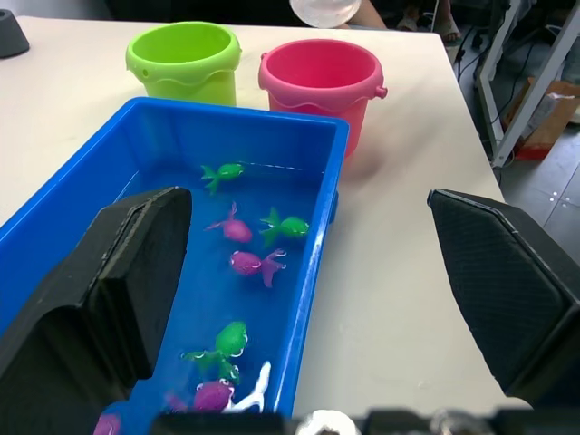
how far away is the spot at pixel (99,172) from the spot at pixel (406,130)
(in inches) Roughly is fine. Leave out the unit. 13
Guess how far the spot at pixel (238,157) is from the lens. (in inches) Roughly is fine. Leave out the unit. 13
Work out how far the spot at pixel (99,172) is from the camera's viewpoint. (in inches) Roughly is fine. Leave out the unit. 11
Between the spot at pixel (364,285) and the spot at pixel (406,130), what's closest to the camera? spot at pixel (364,285)
How distant is the spot at pixel (35,202) from the spot at pixel (364,285) in inches? Roughly is fine. Leave out the unit. 9
